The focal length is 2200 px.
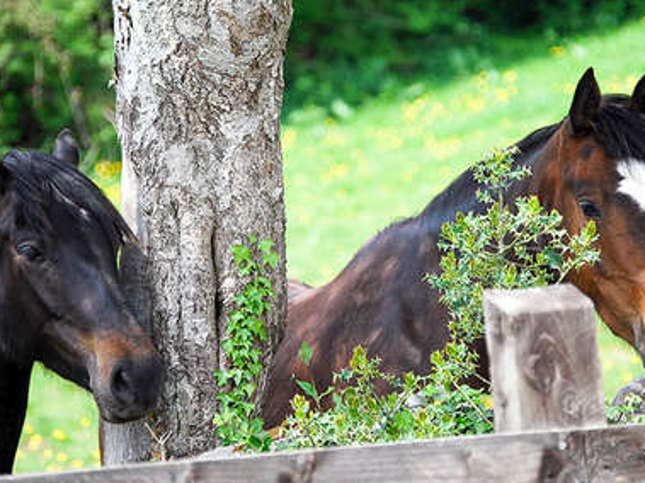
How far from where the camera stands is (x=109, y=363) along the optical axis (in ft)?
21.4

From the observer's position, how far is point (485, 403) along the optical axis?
23.2 feet

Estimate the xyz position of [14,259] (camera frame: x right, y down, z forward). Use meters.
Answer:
(-0.94, 0.05, 6.77)

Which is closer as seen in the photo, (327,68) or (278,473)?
(278,473)

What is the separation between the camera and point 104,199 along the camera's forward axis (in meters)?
7.05

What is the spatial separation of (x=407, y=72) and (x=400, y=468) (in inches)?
1001

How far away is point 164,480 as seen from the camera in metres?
4.35

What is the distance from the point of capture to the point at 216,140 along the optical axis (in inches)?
293

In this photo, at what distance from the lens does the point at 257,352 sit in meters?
7.54

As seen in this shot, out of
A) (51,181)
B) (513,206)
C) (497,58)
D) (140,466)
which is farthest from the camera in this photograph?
(497,58)

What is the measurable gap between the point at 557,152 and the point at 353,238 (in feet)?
41.4

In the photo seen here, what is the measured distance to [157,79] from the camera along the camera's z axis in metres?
7.36

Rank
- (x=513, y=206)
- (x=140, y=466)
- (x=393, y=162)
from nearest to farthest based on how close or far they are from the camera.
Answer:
(x=140, y=466), (x=513, y=206), (x=393, y=162)

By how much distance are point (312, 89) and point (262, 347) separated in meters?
21.7

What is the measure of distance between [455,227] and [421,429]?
1.09 m

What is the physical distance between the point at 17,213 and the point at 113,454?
3.75ft

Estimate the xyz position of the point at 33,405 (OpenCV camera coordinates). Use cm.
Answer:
(-223, 126, 1706)

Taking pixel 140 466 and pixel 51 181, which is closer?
pixel 140 466

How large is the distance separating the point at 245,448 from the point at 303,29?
80.9 feet

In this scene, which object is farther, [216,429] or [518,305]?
[216,429]

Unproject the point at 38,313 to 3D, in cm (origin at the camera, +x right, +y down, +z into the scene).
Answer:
(-87, 22, 677)

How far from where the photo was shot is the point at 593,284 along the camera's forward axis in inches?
311

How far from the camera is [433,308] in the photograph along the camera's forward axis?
334 inches
